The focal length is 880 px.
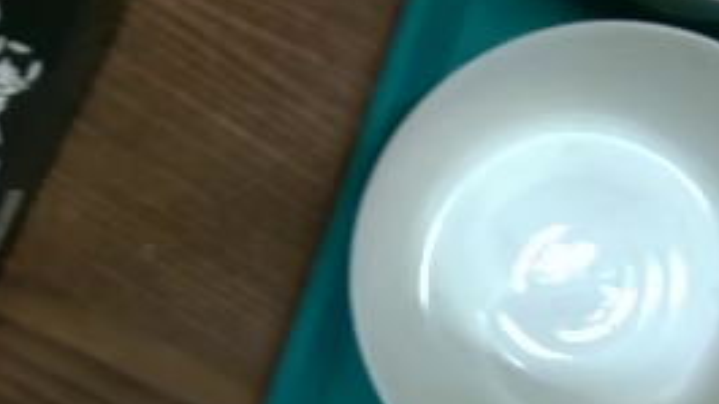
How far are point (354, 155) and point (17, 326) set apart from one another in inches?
4.45

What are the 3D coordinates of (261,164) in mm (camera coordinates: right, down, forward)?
(-29, -11, 262)

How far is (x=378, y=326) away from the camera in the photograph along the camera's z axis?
0.21 metres

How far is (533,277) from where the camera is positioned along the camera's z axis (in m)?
0.24

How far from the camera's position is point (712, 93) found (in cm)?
21.8

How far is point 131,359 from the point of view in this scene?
10.14 inches

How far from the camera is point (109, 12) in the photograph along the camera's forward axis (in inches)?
10.15

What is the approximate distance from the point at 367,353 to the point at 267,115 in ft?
0.30

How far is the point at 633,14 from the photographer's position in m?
0.26

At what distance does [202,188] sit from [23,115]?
58 millimetres

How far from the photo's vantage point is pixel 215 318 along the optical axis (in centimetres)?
25.8

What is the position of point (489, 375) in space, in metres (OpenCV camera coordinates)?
(0.036, 0.048, 0.242)

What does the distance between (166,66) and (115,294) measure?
70 millimetres

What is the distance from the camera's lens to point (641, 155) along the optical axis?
0.24 meters

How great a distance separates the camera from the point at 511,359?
24.4 centimetres

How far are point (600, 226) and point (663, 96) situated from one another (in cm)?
3.9

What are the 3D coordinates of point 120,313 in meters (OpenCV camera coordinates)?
(-0.071, 0.033, 0.259)

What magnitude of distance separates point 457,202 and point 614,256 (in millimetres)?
47
